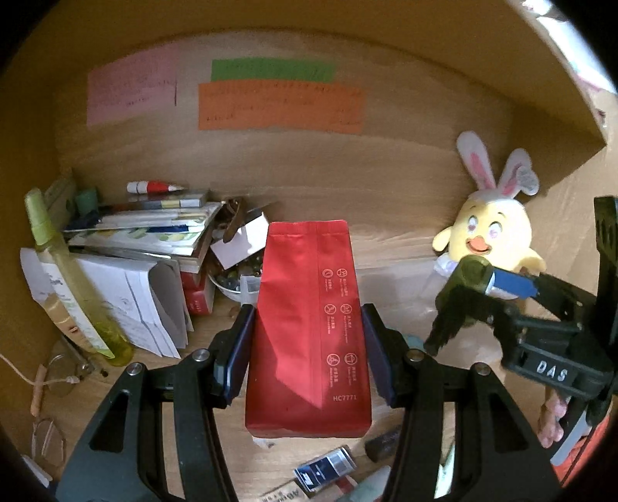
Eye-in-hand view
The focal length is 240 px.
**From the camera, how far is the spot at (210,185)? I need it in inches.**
Roughly 11.3 inches from the viewpoint.

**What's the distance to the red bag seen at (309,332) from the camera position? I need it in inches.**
It's about 4.2 inches away.

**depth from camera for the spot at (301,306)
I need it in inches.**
About 4.5 inches.

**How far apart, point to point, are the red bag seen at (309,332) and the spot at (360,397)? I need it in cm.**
About 3.9 centimetres apart.

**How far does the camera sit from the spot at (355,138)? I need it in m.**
Approximately 0.286 metres.

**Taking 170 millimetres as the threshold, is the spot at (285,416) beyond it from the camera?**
Nope.

